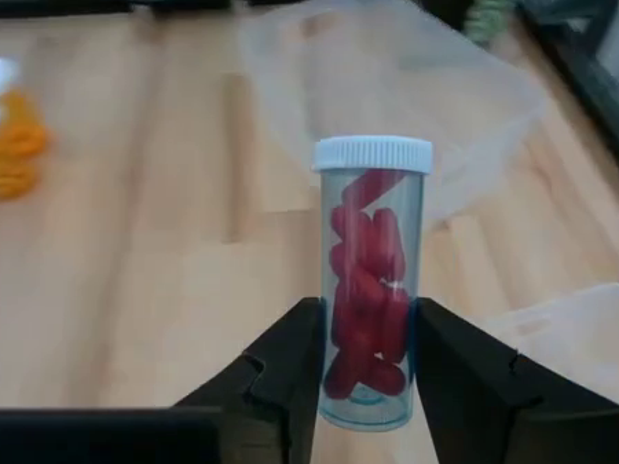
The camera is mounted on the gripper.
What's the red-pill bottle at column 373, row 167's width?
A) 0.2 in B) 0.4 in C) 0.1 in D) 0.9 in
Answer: D
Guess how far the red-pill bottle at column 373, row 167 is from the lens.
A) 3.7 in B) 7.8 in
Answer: A
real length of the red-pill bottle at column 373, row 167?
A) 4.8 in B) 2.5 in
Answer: B
